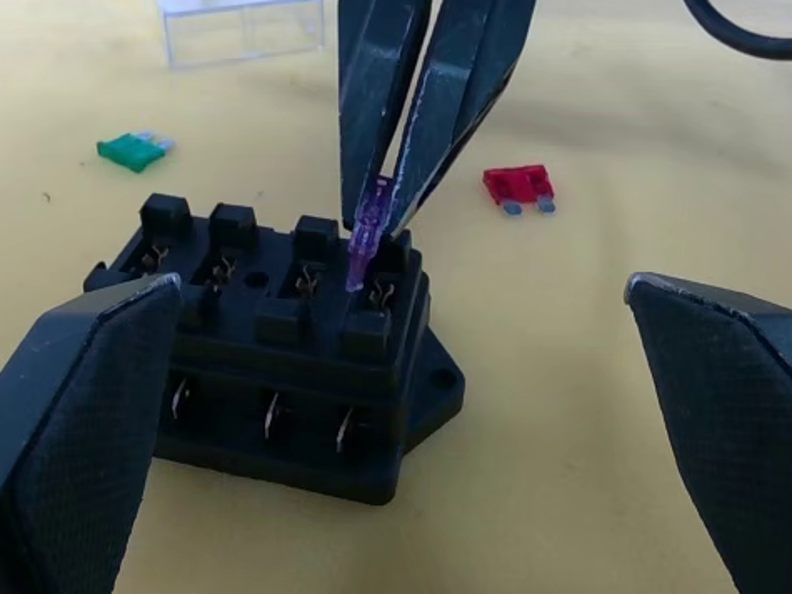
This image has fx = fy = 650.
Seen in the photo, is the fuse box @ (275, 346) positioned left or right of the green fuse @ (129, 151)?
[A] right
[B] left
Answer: [A]
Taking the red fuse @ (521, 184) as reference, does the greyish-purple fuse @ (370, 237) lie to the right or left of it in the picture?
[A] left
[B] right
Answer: [A]
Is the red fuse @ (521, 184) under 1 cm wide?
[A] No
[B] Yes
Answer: [A]
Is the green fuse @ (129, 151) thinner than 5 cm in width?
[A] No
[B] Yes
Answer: [B]
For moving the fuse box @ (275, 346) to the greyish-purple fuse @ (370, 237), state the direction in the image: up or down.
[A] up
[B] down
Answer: [A]
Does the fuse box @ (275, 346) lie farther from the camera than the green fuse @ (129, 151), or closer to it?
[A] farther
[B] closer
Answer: [B]
